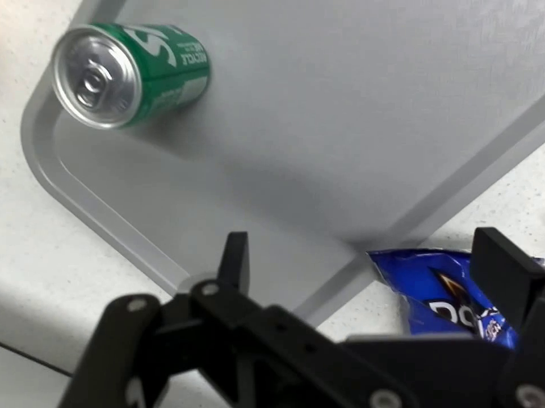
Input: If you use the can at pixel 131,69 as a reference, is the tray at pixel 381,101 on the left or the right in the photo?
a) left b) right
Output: b
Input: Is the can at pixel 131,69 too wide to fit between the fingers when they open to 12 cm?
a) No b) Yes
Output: a
